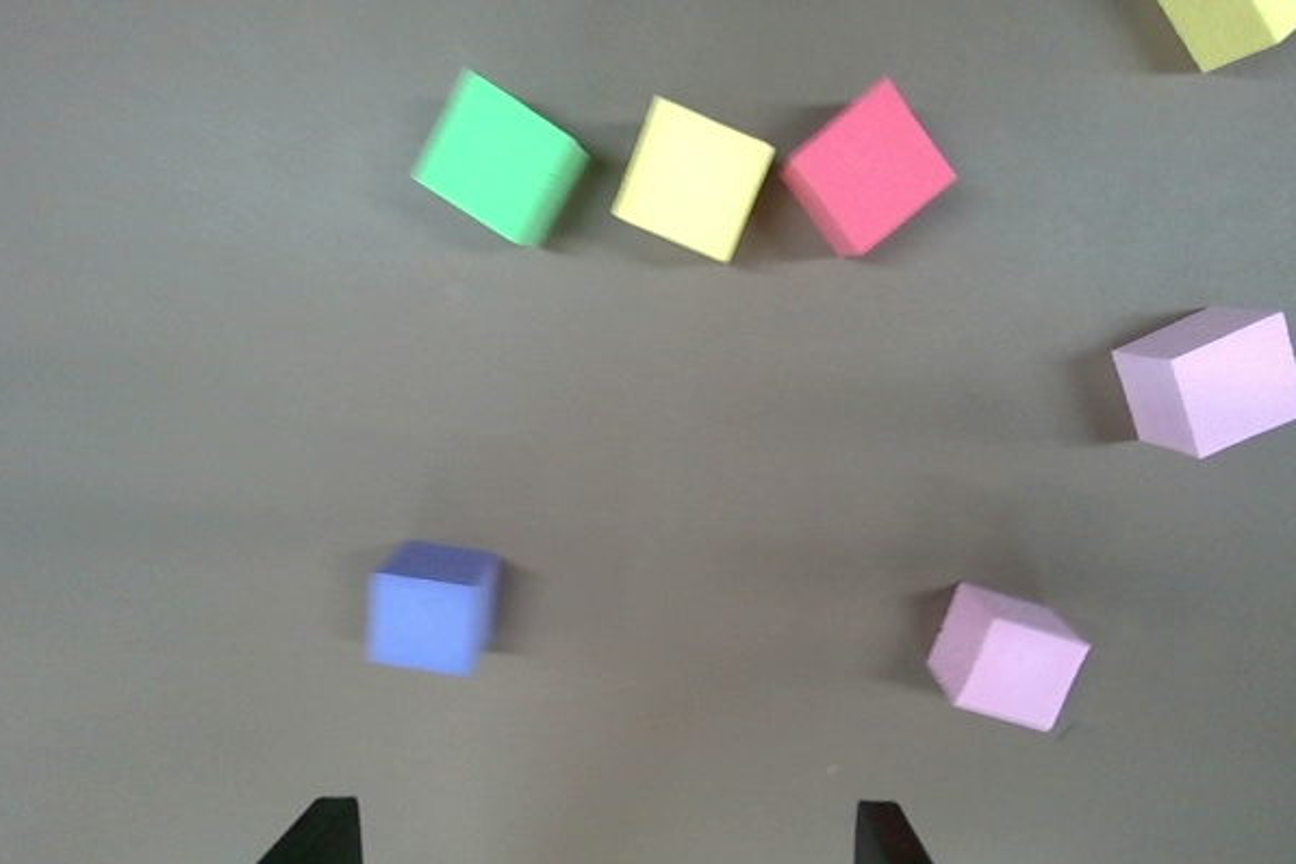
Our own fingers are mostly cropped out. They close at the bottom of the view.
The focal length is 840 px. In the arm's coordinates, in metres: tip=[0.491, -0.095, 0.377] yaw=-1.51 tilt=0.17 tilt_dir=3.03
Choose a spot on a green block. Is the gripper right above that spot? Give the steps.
Green block: pixel (496, 161)
Where the gripper would land: (660, 478)
Offset right in the image ~ -0.078 m
Offset up in the image ~ 0.177 m
Image right, in the arm's axes = (cos(yaw), sin(yaw)) = (cos(-1.51), sin(-1.51)) = (0.061, -0.998)
Image up, in the arm's axes = (-sin(yaw), cos(yaw)) = (0.998, 0.061)
Move = offset right * image right + offset up * image up = -0.078 * (0.061, -0.998) + 0.177 * (0.998, 0.061) = (0.172, 0.089) m
Goal = tip + move = (0.491, -0.095) + (0.172, 0.089) = (0.663, -0.006) m
Distance to move = sqrt(0.172**2 + 0.089**2) = 0.194 m
Lined up (within 0.02 m)? 0.194 >= 0.02, so no
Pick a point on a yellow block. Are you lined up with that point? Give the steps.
Yellow block: pixel (693, 174)
Where the gripper would land: (660, 478)
Offset right in the image ~ 0.021 m
Offset up in the image ~ 0.169 m
Image right, in the arm's axes = (cos(yaw), sin(yaw)) = (cos(-1.51), sin(-1.51)) = (0.061, -0.998)
Image up, in the arm's axes = (-sin(yaw), cos(yaw)) = (0.998, 0.061)
Move = offset right * image right + offset up * image up = 0.021 * (0.061, -0.998) + 0.169 * (0.998, 0.061) = (0.170, -0.011) m
Goal = tip + move = (0.491, -0.095) + (0.170, -0.011) = (0.661, -0.106) m
Distance to move = sqrt(0.170**2 + (-0.011)**2) = 0.170 m
Lined up (within 0.02 m)? 0.170 >= 0.02, so no
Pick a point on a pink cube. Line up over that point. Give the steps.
Pink cube: pixel (1004, 661)
Where the gripper would land: (660, 478)
Offset right in the image ~ 0.203 m
Offset up in the image ~ -0.102 m
Image right, in the arm's axes = (cos(yaw), sin(yaw)) = (cos(-1.51), sin(-1.51)) = (0.061, -0.998)
Image up, in the arm's axes = (-sin(yaw), cos(yaw)) = (0.998, 0.061)
Move = offset right * image right + offset up * image up = 0.203 * (0.061, -0.998) + (-0.102) * (0.998, 0.061) = (-0.089, -0.209) m
Goal = tip + move = (0.491, -0.095) + (-0.089, -0.209) = (0.402, -0.304) m
Distance to move = sqrt((-0.089)**2 + (-0.209)**2) = 0.227 m
Lined up to begin with (within 0.02 m)? 0.227 >= 0.02, so no
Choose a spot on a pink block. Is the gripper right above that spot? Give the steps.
Pink block: pixel (1210, 380)
Where the gripper would land: (660, 478)
Offset right in the image ~ 0.294 m
Offset up in the image ~ 0.062 m
Image right, in the arm's axes = (cos(yaw), sin(yaw)) = (cos(-1.51), sin(-1.51)) = (0.061, -0.998)
Image up, in the arm's axes = (-sin(yaw), cos(yaw)) = (0.998, 0.061)
Move = offset right * image right + offset up * image up = 0.294 * (0.061, -0.998) + 0.062 * (0.998, 0.061) = (0.080, -0.290) m
Goal = tip + move = (0.491, -0.095) + (0.080, -0.290) = (0.571, -0.385) m
Distance to move = sqrt(0.080**2 + (-0.290)**2) = 0.301 m
Lined up (within 0.02 m)? 0.301 >= 0.02, so no
